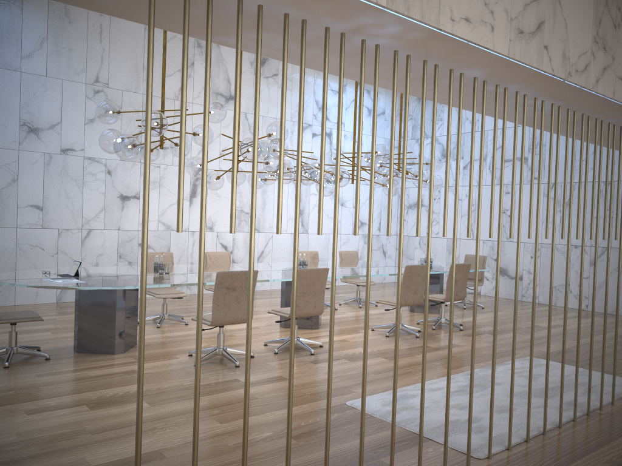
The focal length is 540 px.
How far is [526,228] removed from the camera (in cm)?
1145

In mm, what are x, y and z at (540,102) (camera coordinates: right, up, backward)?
(1740, 993, -4086)

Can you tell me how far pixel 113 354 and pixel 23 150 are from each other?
4589 millimetres

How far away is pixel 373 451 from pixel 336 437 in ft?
1.04

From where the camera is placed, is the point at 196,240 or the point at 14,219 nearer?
the point at 14,219

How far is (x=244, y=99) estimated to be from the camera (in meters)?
11.2

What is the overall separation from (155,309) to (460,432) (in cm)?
609

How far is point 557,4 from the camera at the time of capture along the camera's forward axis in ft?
11.0

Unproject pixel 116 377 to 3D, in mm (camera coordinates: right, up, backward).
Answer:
(-1823, -1356, -5043)

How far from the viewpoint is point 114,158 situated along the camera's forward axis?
31.4 ft

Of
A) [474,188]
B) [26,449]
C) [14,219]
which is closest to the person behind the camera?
[26,449]

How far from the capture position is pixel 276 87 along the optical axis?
1170 centimetres

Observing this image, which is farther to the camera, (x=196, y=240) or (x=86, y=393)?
(x=196, y=240)

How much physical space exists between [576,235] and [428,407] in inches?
71.8

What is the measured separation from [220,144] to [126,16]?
8.34 metres

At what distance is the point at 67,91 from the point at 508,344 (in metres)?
7.96

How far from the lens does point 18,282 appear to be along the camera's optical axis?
5.21 meters

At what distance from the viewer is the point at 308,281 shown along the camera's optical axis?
6.19m

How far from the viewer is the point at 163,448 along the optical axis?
354 centimetres

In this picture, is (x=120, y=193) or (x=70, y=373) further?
(x=120, y=193)

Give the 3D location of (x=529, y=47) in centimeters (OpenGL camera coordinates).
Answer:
(129, 109, -317)

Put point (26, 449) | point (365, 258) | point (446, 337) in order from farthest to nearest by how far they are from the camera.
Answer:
1. point (365, 258)
2. point (446, 337)
3. point (26, 449)

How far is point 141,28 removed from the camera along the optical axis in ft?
32.2
